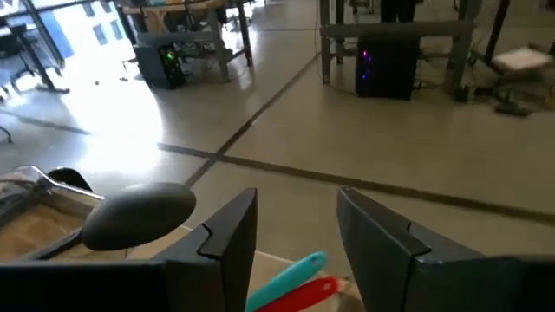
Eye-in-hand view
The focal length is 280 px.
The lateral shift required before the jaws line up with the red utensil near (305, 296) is 1.3cm right.
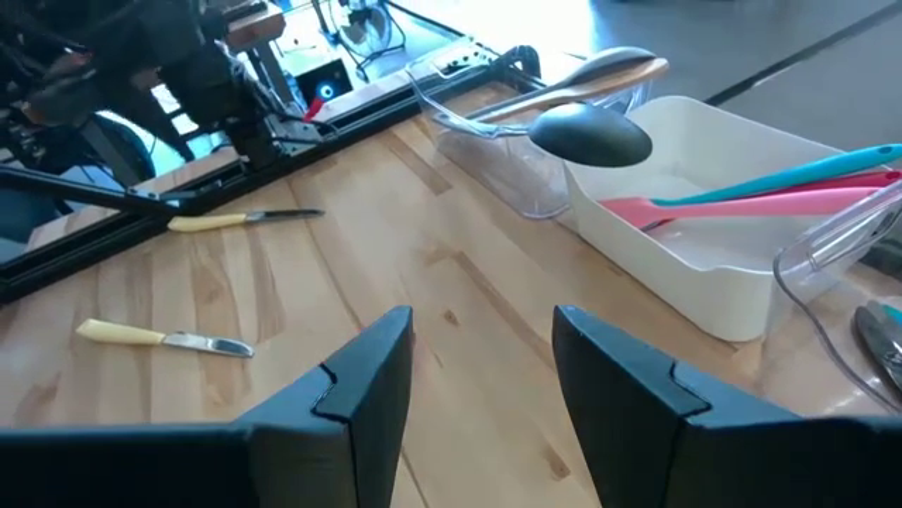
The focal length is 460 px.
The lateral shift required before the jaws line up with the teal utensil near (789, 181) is 22.7cm right.
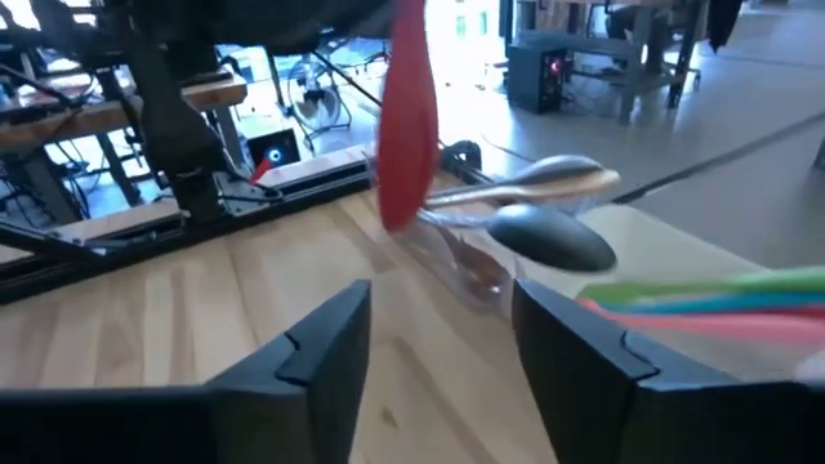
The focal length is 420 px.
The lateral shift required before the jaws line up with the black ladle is 8.2cm right.
